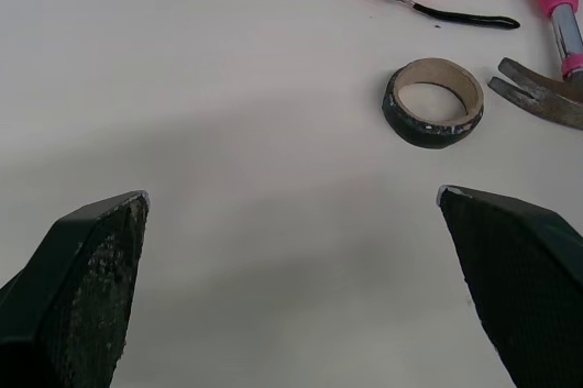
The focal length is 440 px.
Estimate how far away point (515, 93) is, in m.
0.182
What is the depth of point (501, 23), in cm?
20.5
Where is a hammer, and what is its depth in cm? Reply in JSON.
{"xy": [573, 102], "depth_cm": 17.3}
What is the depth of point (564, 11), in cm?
20.4
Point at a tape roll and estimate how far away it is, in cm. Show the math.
Pixel: (416, 130)
Edges: (400, 70), (466, 136)
Apparent size = sqrt((466 - 400)^2 + (136 - 70)^2) = 93 px
True size ≈ 3.8 cm
Depth = focal length * true size / apparent size = 440 * 3.8 / 93 = 18.0 cm
